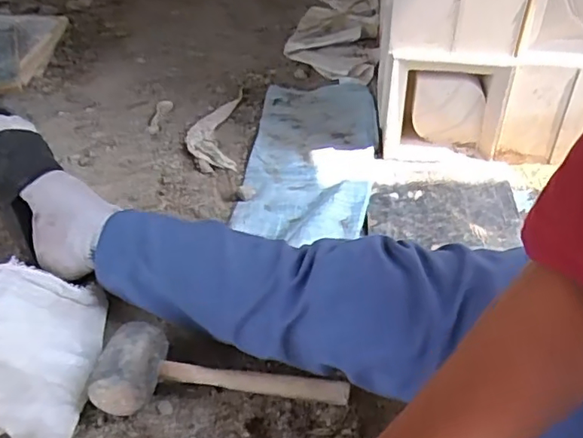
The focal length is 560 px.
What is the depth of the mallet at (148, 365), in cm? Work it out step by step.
Opposite edges: (87, 396), (347, 383)
True span ≈ 31.1 cm
Apparent span = √((347 − 87)² + (396 − 383)²) = 260 px
Depth = focal length × true span ÷ apparent span = 560 × 31.1 ÷ 260 = 67.0 cm
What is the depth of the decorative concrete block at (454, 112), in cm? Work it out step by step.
Opposite edges: (377, 96), (508, 96)
True span ≈ 23.6 cm
Apparent span = 508 − 377 = 131 px
Depth = focal length × true span ÷ apparent span = 560 × 23.6 ÷ 131 = 100.9 cm
